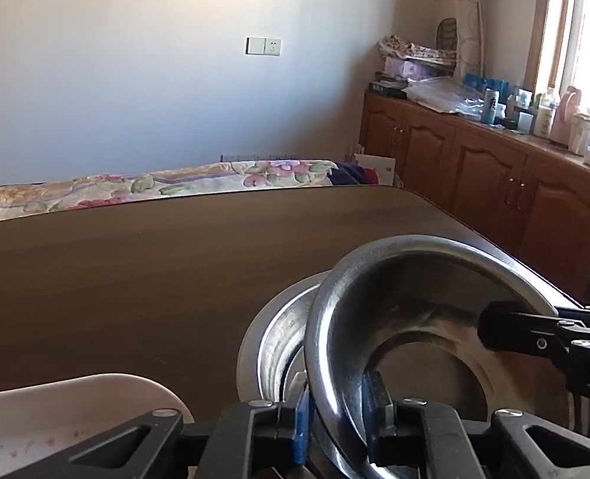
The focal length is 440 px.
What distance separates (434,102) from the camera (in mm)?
1747

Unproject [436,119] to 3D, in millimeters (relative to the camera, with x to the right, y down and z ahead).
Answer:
(589, -522, 1751)

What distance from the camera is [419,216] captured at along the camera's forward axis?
0.472m

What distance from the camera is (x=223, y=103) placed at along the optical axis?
2.055m

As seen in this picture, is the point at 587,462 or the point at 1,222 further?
the point at 1,222

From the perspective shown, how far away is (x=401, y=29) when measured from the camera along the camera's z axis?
216.3 centimetres

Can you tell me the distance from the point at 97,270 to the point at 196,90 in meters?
1.846

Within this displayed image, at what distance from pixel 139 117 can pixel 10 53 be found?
748mm

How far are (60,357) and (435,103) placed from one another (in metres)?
1.808

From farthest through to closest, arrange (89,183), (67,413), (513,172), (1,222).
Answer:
1. (513,172)
2. (89,183)
3. (1,222)
4. (67,413)

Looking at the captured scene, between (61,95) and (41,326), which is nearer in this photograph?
(41,326)

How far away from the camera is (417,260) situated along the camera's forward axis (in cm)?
19.1

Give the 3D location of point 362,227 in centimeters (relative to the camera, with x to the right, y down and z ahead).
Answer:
(6.6, -1.2, 43.0)

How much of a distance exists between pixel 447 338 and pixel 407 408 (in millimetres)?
110

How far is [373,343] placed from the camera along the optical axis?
18.4 centimetres

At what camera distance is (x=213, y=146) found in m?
2.130

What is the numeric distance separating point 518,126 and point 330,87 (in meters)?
1.005

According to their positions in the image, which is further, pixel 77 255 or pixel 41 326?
pixel 77 255

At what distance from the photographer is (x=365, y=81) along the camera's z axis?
7.348ft

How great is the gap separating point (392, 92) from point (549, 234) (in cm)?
114.5

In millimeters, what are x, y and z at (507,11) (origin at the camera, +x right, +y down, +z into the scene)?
(965, -1123, 1700)

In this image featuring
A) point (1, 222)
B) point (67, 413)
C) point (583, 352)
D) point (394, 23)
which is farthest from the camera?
point (394, 23)

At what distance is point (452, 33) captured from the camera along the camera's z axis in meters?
2.065
